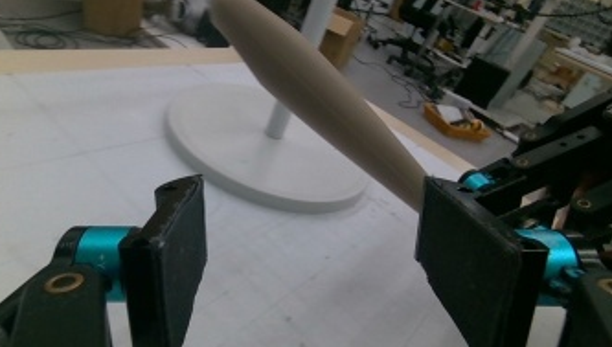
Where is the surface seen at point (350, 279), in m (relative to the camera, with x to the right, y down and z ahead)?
(0.031, 0.076, 0.284)

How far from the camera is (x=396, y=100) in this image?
3015mm

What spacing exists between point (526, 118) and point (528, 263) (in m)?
4.25

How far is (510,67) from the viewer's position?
3457mm

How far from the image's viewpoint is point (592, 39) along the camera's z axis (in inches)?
141.89

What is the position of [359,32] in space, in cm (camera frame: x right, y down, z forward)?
(39.0, -105.8, 306.5)

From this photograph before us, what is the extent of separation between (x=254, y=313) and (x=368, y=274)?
10.1cm

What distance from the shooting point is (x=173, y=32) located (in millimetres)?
2321

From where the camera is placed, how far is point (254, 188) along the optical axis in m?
0.31

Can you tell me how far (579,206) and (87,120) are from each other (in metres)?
0.34

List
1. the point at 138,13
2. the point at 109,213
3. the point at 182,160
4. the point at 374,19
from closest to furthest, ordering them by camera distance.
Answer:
the point at 109,213, the point at 182,160, the point at 138,13, the point at 374,19

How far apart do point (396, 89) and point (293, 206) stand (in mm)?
3112

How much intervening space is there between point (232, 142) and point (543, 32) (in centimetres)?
409.1

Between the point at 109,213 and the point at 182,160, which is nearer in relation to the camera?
the point at 109,213

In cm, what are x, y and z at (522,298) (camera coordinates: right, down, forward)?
(3.7, 2.1, 7.0)

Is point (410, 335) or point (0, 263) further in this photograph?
point (410, 335)

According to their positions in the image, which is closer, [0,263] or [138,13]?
[0,263]

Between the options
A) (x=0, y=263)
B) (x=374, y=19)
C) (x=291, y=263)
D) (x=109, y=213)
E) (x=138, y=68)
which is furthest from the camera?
(x=374, y=19)

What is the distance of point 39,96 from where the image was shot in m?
0.33

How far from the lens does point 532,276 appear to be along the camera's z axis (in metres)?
0.07

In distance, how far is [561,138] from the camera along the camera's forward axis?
8.72 inches

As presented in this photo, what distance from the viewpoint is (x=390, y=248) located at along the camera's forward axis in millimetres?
333

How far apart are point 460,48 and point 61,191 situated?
4.18 metres
